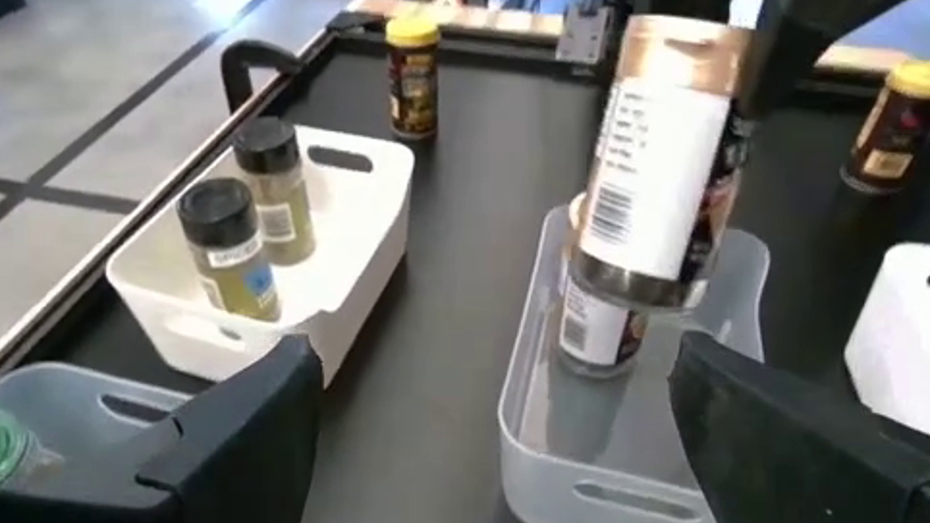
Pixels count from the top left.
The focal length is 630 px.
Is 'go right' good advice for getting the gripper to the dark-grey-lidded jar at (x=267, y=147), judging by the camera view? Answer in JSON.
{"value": "no"}
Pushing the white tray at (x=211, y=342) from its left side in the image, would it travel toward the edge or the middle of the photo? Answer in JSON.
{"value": "the middle"}
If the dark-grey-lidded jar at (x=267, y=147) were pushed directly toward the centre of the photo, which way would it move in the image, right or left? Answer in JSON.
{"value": "right"}
